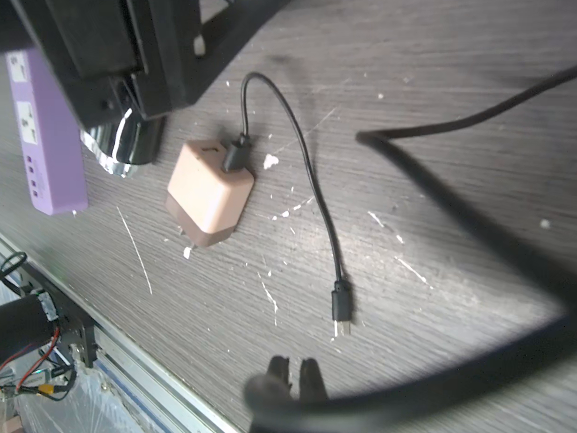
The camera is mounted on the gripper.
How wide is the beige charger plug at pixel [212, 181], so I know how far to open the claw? ~4.5 centimetres
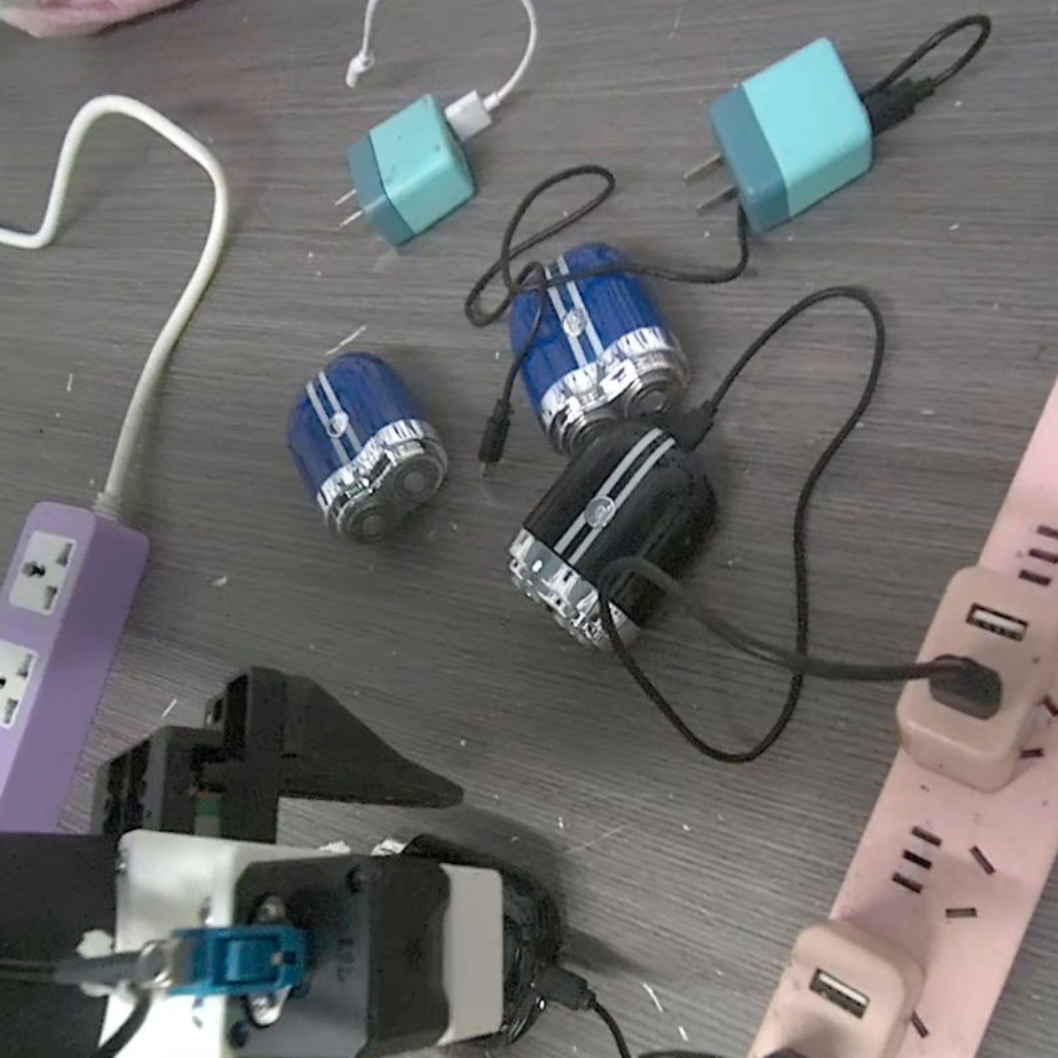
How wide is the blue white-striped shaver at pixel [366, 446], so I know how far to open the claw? ~5.6 centimetres
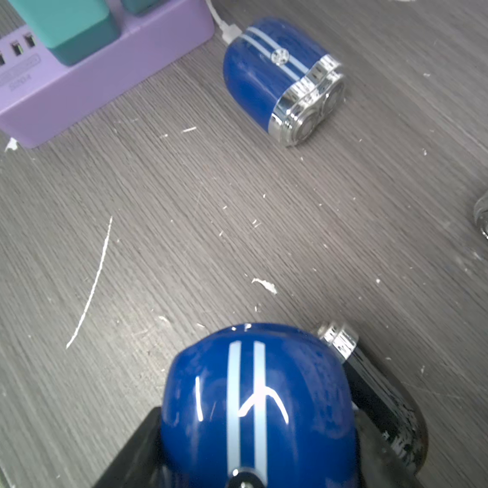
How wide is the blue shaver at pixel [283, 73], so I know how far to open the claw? ~6.7 centimetres
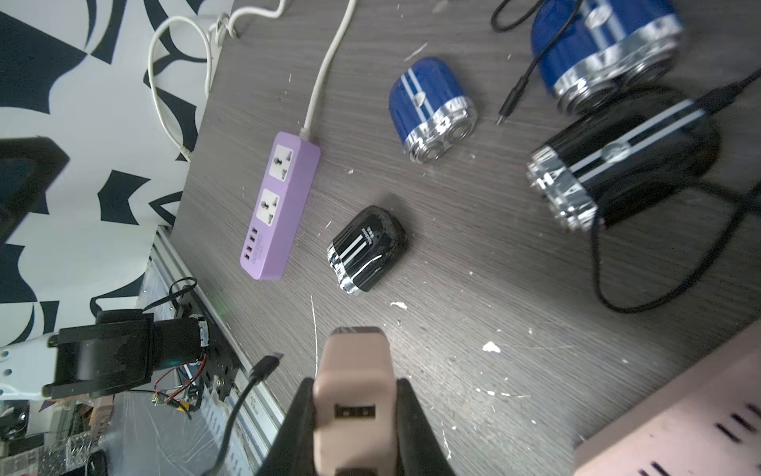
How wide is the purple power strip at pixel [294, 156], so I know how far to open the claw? ~5.5 centimetres
